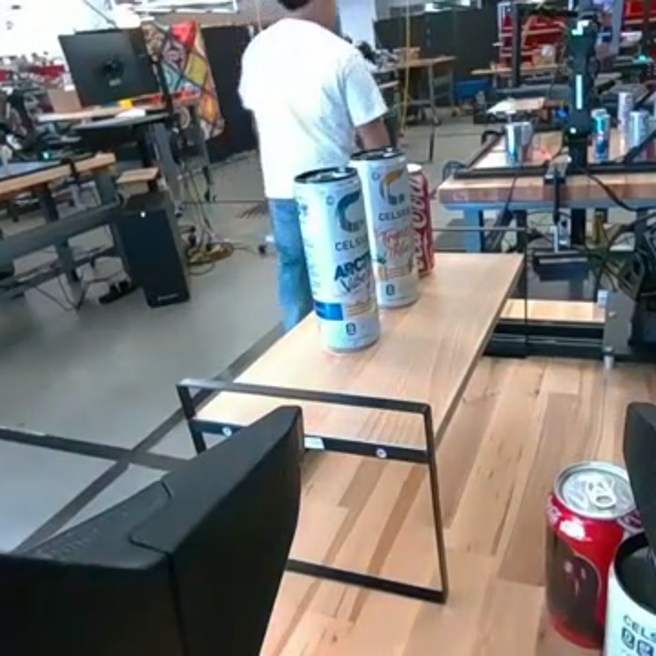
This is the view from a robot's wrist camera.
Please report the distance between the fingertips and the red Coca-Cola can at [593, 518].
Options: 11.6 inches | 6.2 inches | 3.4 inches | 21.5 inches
11.6 inches
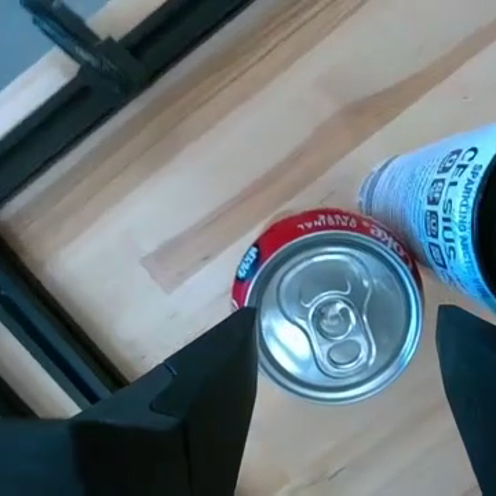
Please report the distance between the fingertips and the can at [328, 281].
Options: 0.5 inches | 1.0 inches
1.0 inches
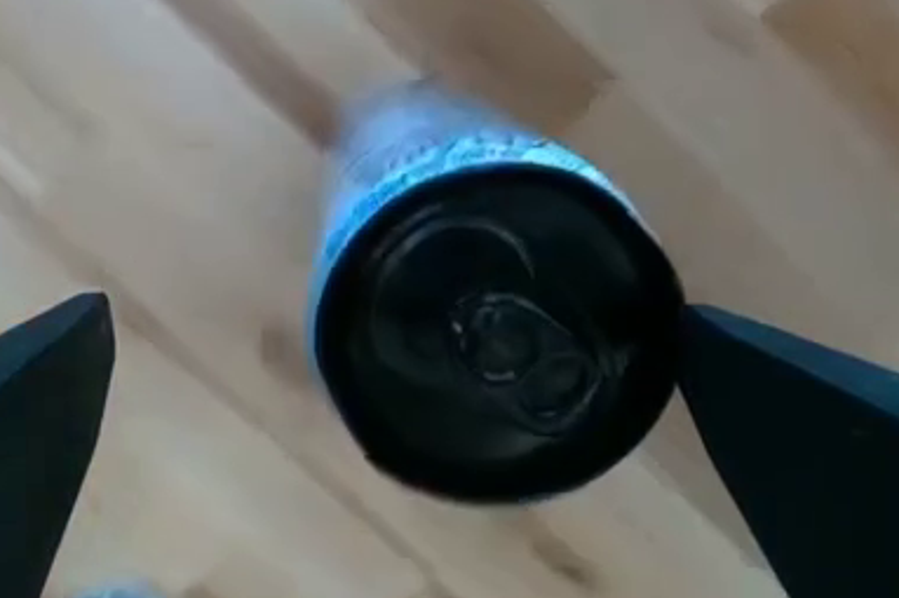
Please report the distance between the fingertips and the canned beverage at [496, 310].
0.5 inches
